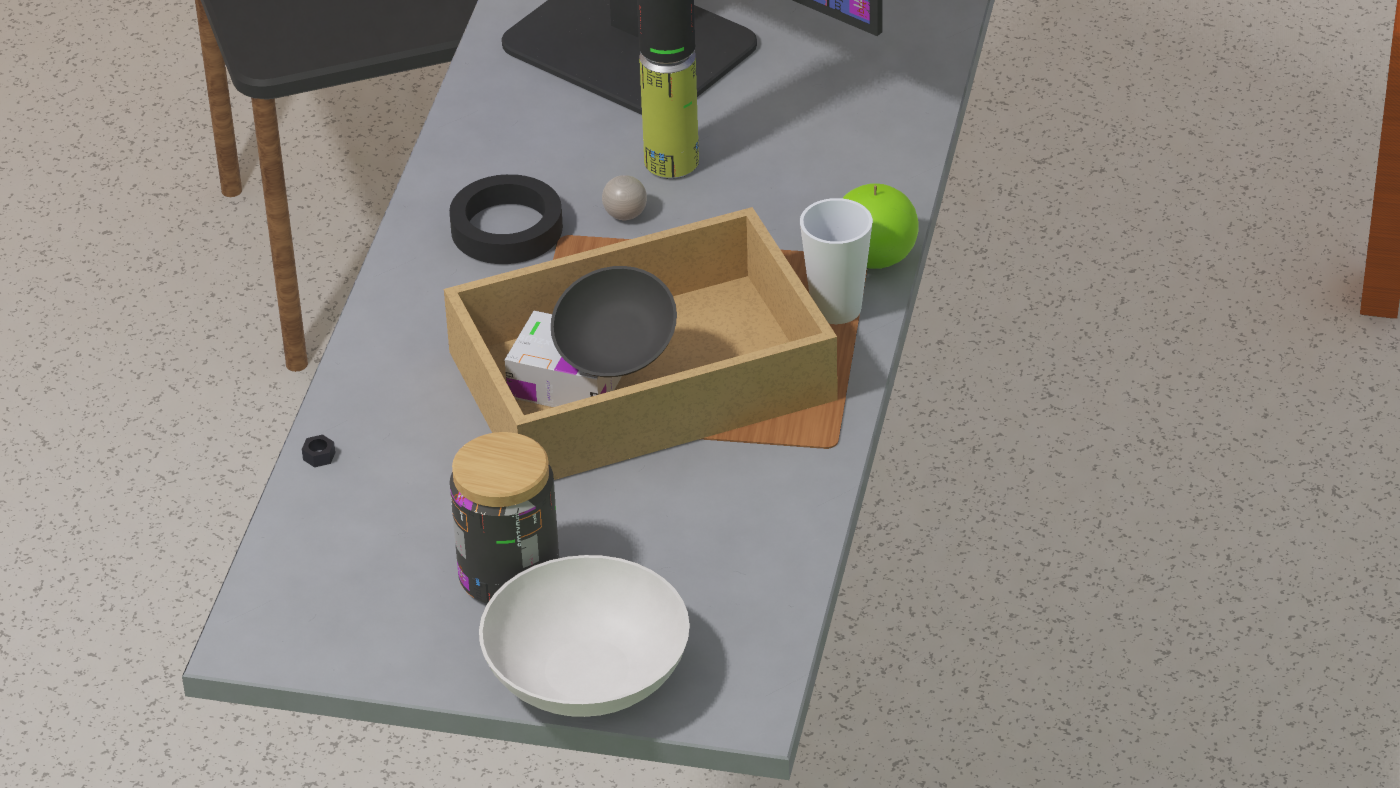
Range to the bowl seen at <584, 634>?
3.16 m, roughly.
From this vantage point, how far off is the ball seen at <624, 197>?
Roughly 3.55 m.
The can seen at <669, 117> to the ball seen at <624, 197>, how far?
The distance is about 0.09 m.
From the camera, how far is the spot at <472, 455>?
It's roughly 3.14 m from the lens.
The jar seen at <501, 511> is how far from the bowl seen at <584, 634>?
I'd say 0.13 m.
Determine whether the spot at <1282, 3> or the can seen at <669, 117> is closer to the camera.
The can seen at <669, 117>, it seems.
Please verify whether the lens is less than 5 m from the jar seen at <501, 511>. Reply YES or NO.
YES
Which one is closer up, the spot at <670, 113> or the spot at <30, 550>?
I'd say the spot at <670, 113>.
